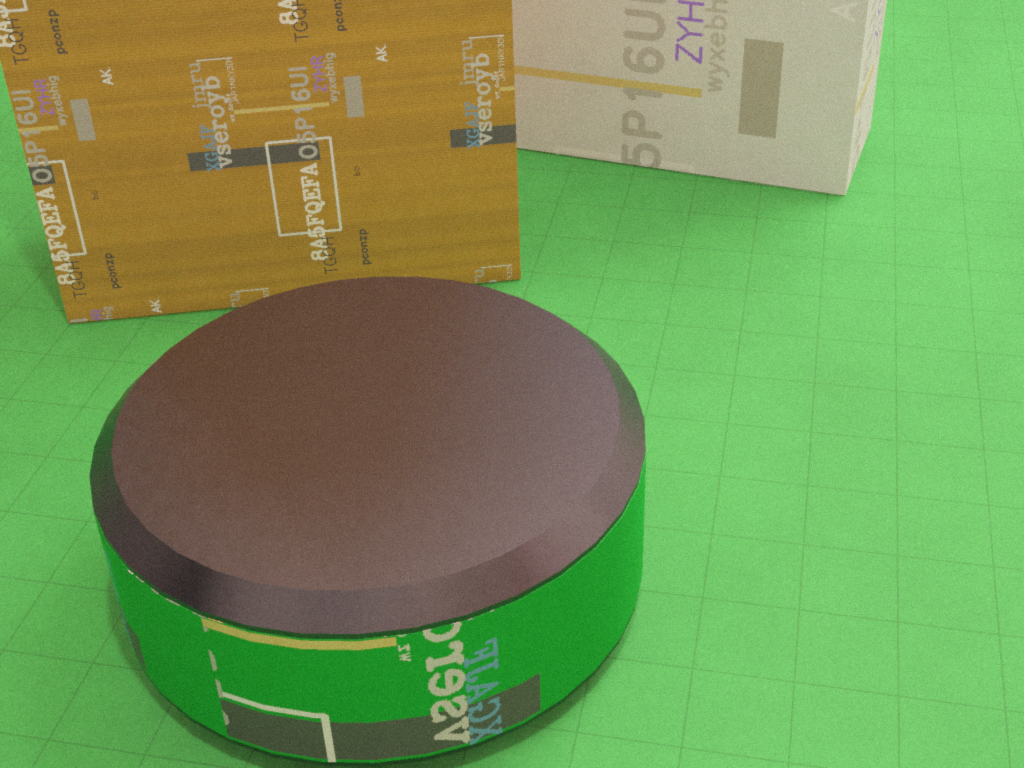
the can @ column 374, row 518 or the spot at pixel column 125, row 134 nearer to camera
The can @ column 374, row 518
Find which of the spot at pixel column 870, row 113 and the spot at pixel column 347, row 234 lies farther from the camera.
The spot at pixel column 870, row 113
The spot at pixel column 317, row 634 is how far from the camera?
18.9 cm
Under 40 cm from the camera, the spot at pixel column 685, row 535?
Yes
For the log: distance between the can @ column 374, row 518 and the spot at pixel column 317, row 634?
1.9 cm
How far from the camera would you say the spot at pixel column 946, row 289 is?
30.5 cm
